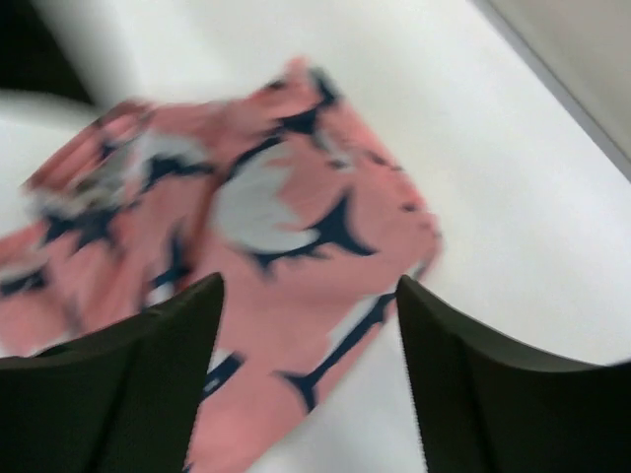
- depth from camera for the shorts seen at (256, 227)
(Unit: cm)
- Roughly 27.2 centimeters from the viewpoint.
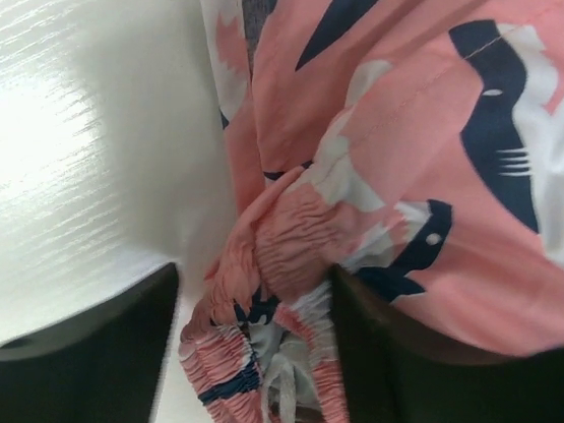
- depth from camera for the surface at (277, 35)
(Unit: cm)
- Roughly 12.2 centimeters from the viewpoint.
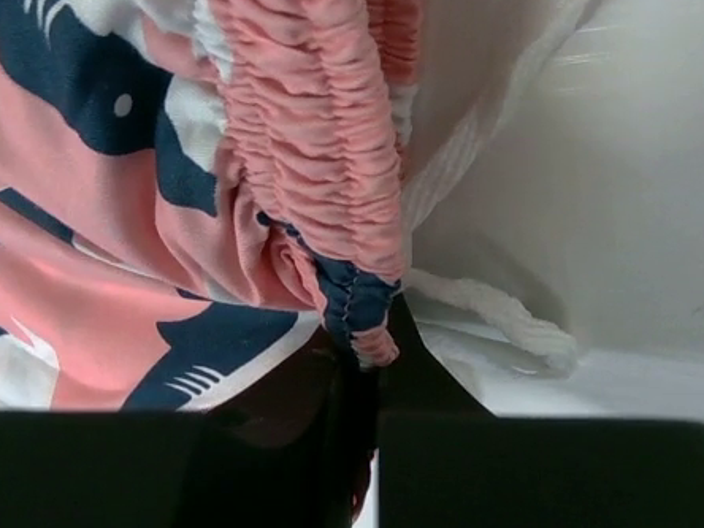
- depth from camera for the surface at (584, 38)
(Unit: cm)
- Roughly 9.5 centimeters from the viewpoint.
